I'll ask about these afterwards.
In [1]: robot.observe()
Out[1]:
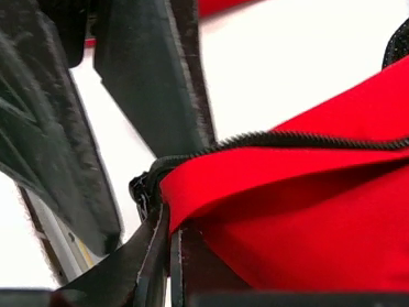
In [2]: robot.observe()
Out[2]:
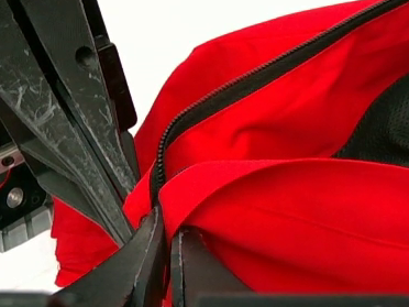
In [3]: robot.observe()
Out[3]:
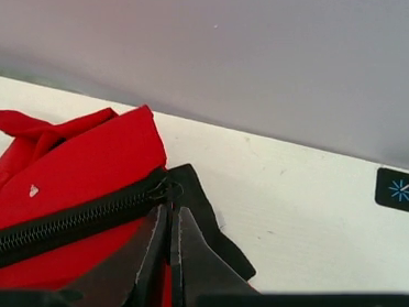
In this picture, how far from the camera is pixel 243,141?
Approx. 37.8 cm

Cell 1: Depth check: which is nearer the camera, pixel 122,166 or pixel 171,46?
Pixel 171,46

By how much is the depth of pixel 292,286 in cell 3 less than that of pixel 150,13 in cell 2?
11.6 cm

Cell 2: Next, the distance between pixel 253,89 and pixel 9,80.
Approx. 10.2 cm

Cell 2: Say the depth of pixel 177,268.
Approx. 9.2 cm

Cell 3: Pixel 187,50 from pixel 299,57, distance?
Approx. 7.7 cm

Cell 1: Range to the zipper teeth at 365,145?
Approx. 12.9 cm

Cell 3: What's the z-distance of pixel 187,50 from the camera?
Approx. 30.3 cm

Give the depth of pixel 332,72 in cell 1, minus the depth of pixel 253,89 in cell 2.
3.2 cm

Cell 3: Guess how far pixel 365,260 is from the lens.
Approx. 33.7 cm

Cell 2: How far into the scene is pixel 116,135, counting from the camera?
Approx. 16.9 cm

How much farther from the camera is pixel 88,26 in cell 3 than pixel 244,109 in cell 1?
6.6 cm

